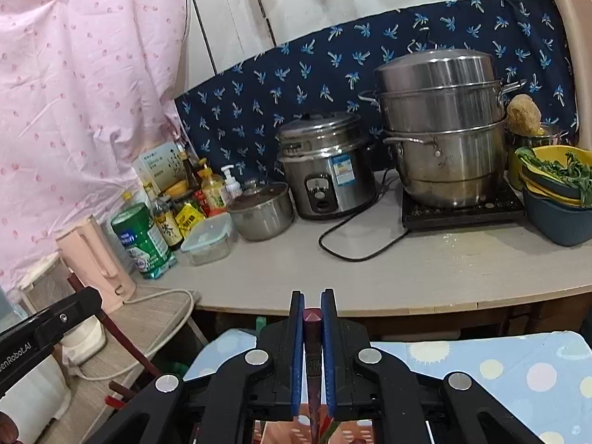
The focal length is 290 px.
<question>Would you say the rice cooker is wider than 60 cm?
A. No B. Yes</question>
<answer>A. No</answer>
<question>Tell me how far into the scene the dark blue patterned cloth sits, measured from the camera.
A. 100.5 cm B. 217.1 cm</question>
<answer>A. 100.5 cm</answer>
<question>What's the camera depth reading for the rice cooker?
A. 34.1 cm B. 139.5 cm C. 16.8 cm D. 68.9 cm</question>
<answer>D. 68.9 cm</answer>
